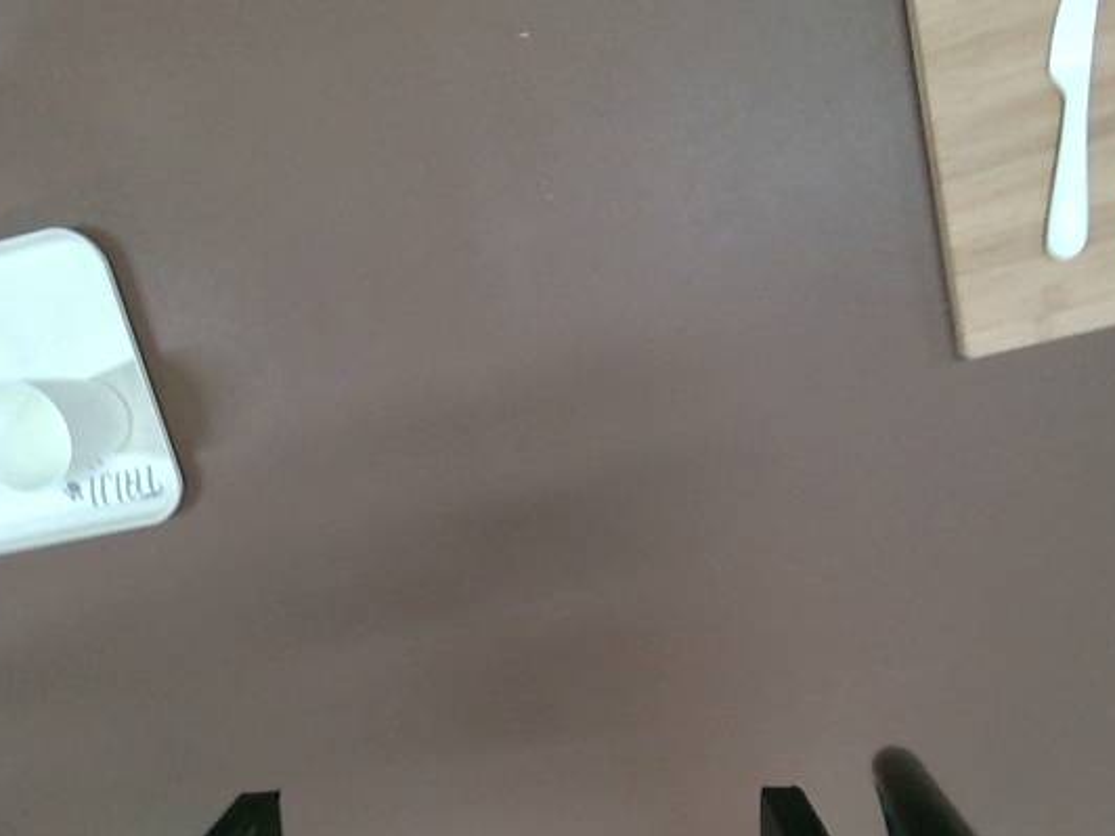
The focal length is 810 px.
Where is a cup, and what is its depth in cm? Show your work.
Position in the image: (32, 430)
Edge pixels: (46, 382), (46, 485)
Size in pixels = 485 - 382 = 103 px
True size: about 7.0 cm
Distance = focal length * true size / size in pixels = 810 * 7.0 / 103 = 55.0 cm
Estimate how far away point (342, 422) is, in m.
0.594
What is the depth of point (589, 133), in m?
0.523
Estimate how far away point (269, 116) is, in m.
0.538
